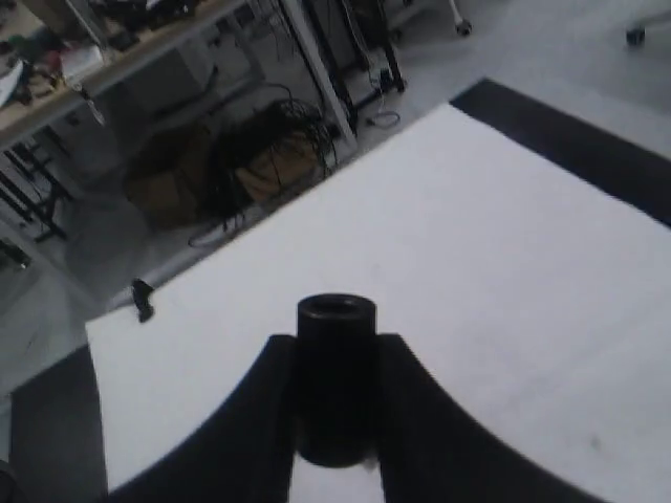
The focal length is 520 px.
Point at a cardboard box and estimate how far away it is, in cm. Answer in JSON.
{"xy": [166, 178], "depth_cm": 202.3}
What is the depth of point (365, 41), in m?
2.508
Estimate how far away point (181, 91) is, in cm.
298.1
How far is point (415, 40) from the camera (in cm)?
251.3
